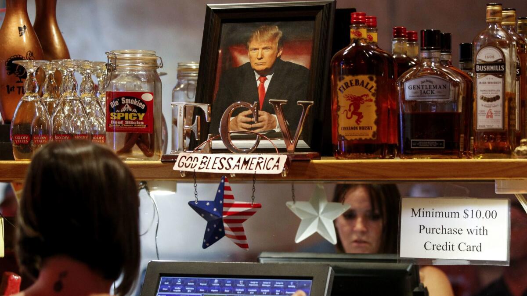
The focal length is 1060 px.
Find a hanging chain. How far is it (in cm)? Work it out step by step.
Pixel: (253, 188)
Endpoints: (252, 204), (254, 172)
Size in pixels = √((254 - 252)² + (204 - 172)²) = 32 px
Actual size ≈ 6.4 cm
Distance = focal length × actual size / size in pixels = 1060 × 6.4 / 32 = 212.0 cm
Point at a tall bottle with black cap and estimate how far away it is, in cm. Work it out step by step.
Pixel: (494, 88)
Endpoints: (494, 3), (494, 157)
Size in pixels = 157 - 3 = 154 px
Actual size ≈ 28.9 cm
Distance = focal length × actual size / size in pixels = 1060 × 28.9 / 154 = 198.9 cm
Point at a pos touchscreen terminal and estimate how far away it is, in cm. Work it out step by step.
Pixel: (235, 278)
Endpoints: (145, 278), (332, 278)
Size in pixels = 332 - 145 = 187 px
Actual size ≈ 37.9 cm
Distance = focal length × actual size / size in pixels = 1060 × 37.9 / 187 = 214.8 cm
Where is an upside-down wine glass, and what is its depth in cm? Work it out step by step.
Pixel: (30, 116)
Endpoints: (27, 158), (32, 59)
Size in pixels = √((32 - 27)² + (158 - 59)²) = 99 px
Actual size ≈ 20.3 cm
Distance = focal length × actual size / size in pixels = 1060 × 20.3 / 99 = 217.4 cm
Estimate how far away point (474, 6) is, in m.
2.346
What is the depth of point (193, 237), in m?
2.569
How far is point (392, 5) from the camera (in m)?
2.390
